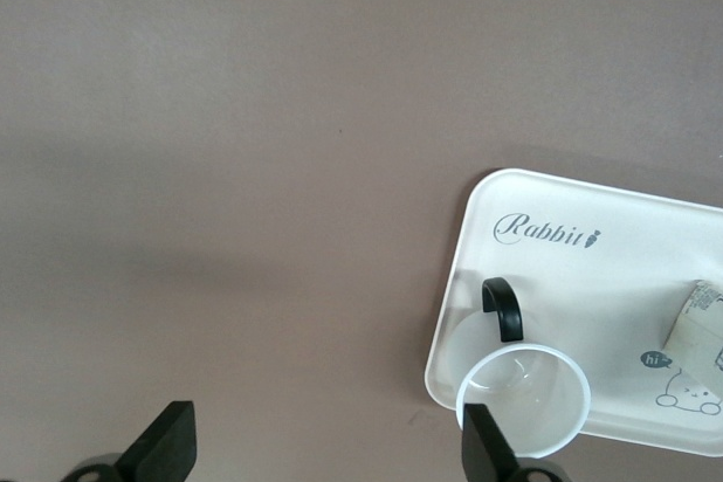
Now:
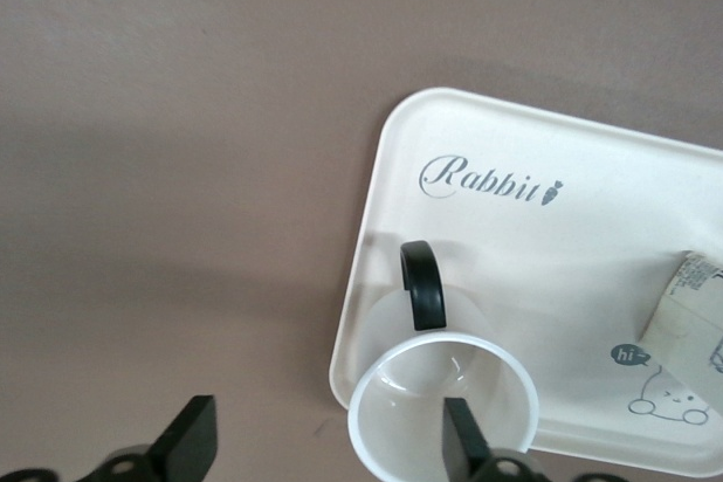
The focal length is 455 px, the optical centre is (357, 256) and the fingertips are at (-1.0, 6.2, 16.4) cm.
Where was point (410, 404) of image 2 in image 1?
[486, 398]
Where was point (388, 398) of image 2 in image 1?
[470, 394]
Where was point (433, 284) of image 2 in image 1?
[513, 309]
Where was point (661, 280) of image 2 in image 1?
[678, 302]
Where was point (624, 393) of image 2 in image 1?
[652, 389]
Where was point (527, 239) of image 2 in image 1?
[574, 273]
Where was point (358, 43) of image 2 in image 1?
[451, 137]
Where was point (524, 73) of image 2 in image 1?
[572, 154]
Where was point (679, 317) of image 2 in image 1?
[692, 330]
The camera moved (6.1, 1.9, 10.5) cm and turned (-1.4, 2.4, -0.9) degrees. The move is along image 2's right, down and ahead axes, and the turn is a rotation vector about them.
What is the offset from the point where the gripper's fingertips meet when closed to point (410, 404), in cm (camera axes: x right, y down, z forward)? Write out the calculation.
Match in image 1: (486, 398)
Lens distortion: small
Without the rotation = (486, 398) rotated by (1.4, -2.4, 0.9) degrees = (463, 386)
Disparity in x = 463 − 410 = 53 px
Pixels from centre = 463 − 357 = 106 px
Depth = (focal length × move right − pixels from centre × move ahead) / disparity = (455 × 6.1 − 106 × 10.5) / 53 = (2775.5 − 1113) / 53 = 1662.5 / 53 = 31.4 cm
Right of the camera = (x − centre x) × depth / focal length = (410 − 357) × 31.4 / 455 = 3.7 cm
Down from the camera = (y − centre y) × depth / focal length = (404 − 256) × 31.4 / 455 = 10.2 cm
From the fingertips = (right, down, depth) − fingertips = (3.7, 10.2, 31.4) − (-1.0, 6.2, 16.4) = (4.7, 4.0, 15.0) cm
Between the fingers? no
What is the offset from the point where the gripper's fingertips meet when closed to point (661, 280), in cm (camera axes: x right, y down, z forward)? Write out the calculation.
Match in image 1: (678, 302)
Lens distortion: small, but the shift is too small to rely on once the turn is undone
Depth ≈ 29.6 cm
Right of the camera ≈ 20.0 cm
Down from the camera ≈ 1.6 cm
From the fingertips = (right, down, depth) − fingertips = (20.0, 1.6, 29.6) − (-1.0, 6.2, 16.4) = (21.0, -4.6, 13.2) cm
Between the fingers? no
